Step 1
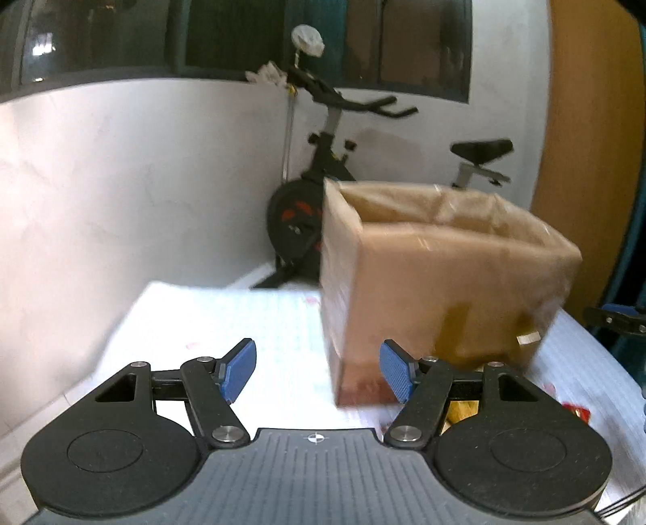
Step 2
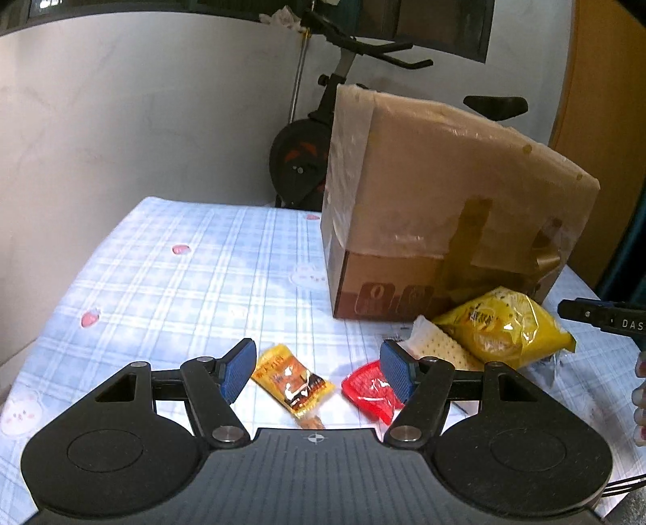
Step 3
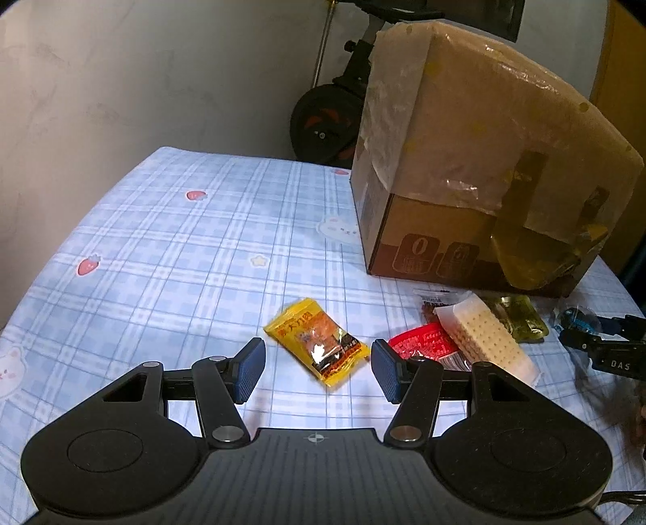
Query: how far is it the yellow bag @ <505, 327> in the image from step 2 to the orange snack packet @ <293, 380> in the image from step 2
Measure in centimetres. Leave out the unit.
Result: 19.8
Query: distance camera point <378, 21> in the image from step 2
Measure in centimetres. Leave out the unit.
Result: 114.5
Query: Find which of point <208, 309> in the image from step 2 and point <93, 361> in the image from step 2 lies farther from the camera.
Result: point <208, 309> in the image from step 2
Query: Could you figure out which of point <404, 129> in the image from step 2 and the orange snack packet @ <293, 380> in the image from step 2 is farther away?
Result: orange snack packet @ <293, 380> in the image from step 2
